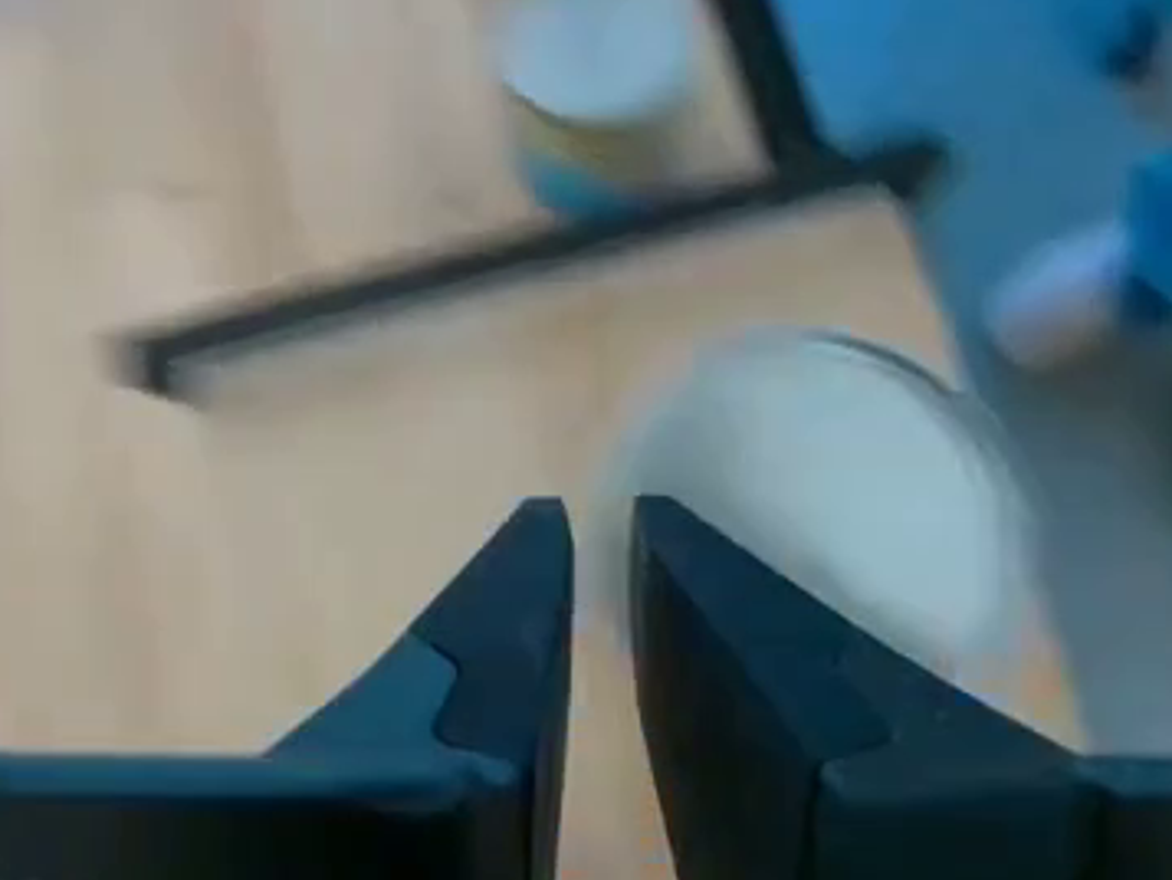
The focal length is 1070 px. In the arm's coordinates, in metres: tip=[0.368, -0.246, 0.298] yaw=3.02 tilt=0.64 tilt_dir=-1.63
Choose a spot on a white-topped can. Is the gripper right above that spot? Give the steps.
White-topped can: at (595, 54)
Where the gripper would land: (558, 648)
Gap right in the image ≈ 0.015 m
Gap up in the image ≈ 0.186 m
Image right, in the arm's axes = (cos(yaw), sin(yaw)) = (cos(3.02), sin(3.02)) = (-0.993, 0.121)
Image up, in the arm's axes = (-sin(yaw), cos(yaw)) = (-0.121, -0.993)
Move = gap right * image right + gap up * image up = 0.015 * (-0.993, 0.121) + 0.186 * (-0.121, -0.993) = (-0.037, -0.183) m
New position = tip + move = (0.368, -0.246) + (-0.037, -0.183) = (0.331, -0.429) m
Length of the move = sqrt((-0.037)^2 + (-0.183)^2) = 0.187 m
Lined up (within 0.02 m)? 0.187 >= 0.02, so no
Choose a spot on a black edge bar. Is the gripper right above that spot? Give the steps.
Black edge bar: at (510, 261)
Where the gripper would land: (558, 648)
Gap right in the image ≈ -0.012 m
Gap up in the image ≈ 0.083 m
Image right, in the arm's axes = (cos(yaw), sin(yaw)) = (cos(3.02), sin(3.02)) = (-0.993, 0.121)
Image up, in the arm's axes = (-sin(yaw), cos(yaw)) = (-0.121, -0.993)
Move = gap right * image right + gap up * image up = -0.012 * (-0.993, 0.121) + 0.083 * (-0.121, -0.993) = (0.002, -0.084) m
New position = tip + move = (0.368, -0.246) + (0.002, -0.084) = (0.370, -0.330) m
Length of the move = sqrt(0.002^2 + (-0.084)^2) = 0.084 m
Lined up (within 0.02 m)? 0.084 >= 0.02, so no
